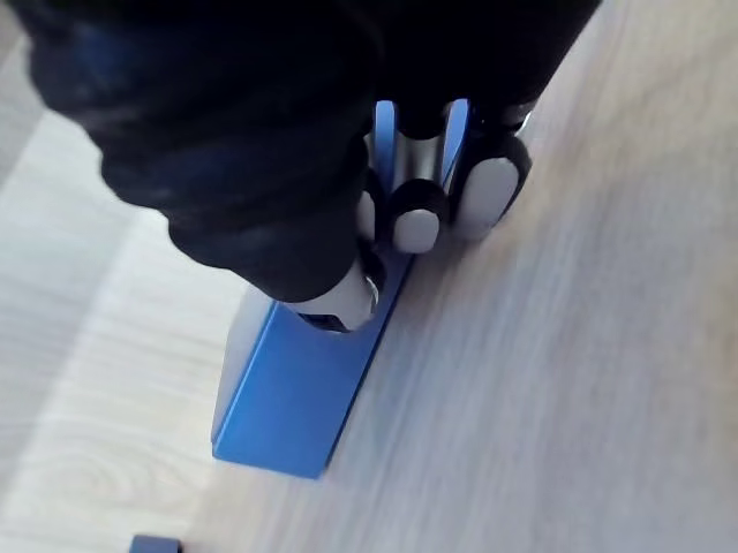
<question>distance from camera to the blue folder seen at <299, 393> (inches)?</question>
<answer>About 5.7 inches.</answer>
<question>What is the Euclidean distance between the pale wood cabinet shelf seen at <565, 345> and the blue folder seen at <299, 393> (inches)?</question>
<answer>About 4.0 inches.</answer>
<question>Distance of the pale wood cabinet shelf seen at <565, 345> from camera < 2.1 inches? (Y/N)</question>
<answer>N.</answer>
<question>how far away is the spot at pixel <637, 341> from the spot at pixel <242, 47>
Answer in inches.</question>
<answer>About 3.4 inches.</answer>
